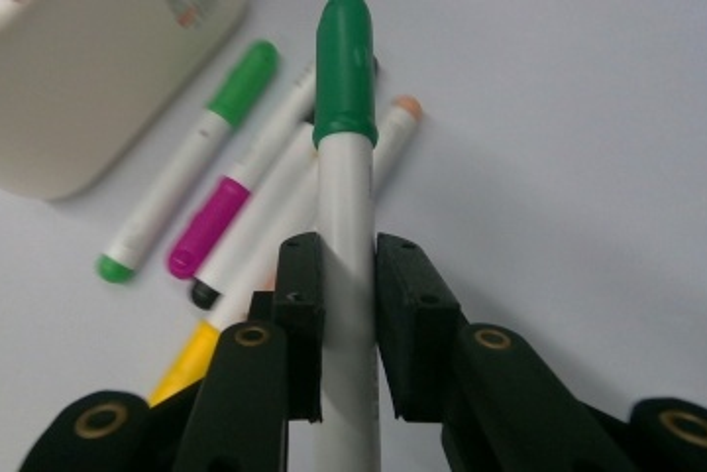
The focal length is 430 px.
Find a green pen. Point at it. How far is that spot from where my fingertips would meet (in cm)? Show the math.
Where the fingertips would meet: at (337, 261), depth ≈ 11.2 cm
Green pen: at (232, 101), depth ≈ 20.2 cm
Ahead = object depth − fingertip depth = 20.2 − 11.2 = 9.0 cm
Right of the fingertips ≈ -4.3 cm
Down from the fingertips ≈ -7.0 cm
Straight-line distance = √(ahead² + right² + down²) = √(9.0² + (-4.3)² + (-7.0)²) = 12.2 cm
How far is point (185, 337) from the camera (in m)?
0.180
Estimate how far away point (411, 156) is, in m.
0.188
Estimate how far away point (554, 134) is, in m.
0.178
